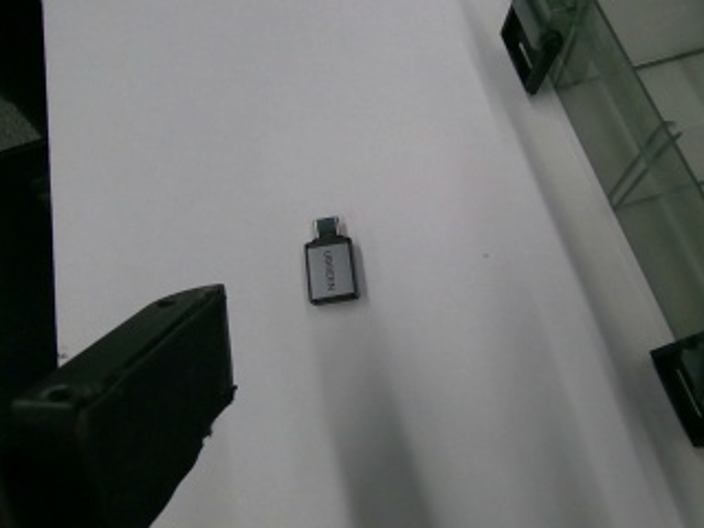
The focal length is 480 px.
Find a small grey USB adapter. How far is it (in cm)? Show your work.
Pixel: (328, 276)
Opposite edges: (305, 263), (353, 258)
Size in the image = sqrt((353 - 305)^2 + (263 - 258)^2) = 48 px
True size ≈ 1.4 cm
Distance = focal length * true size / size in the image = 480 * 1.4 / 48 = 14.0 cm
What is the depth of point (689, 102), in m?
0.165
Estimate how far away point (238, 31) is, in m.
0.182
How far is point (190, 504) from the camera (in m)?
0.128
